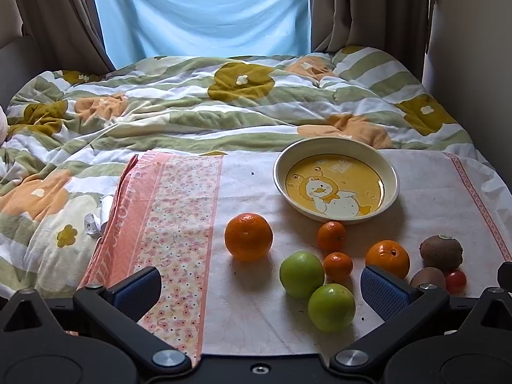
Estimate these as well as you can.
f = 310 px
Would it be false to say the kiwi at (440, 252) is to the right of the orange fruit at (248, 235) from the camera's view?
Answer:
No.
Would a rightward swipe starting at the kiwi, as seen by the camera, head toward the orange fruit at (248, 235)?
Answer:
No.
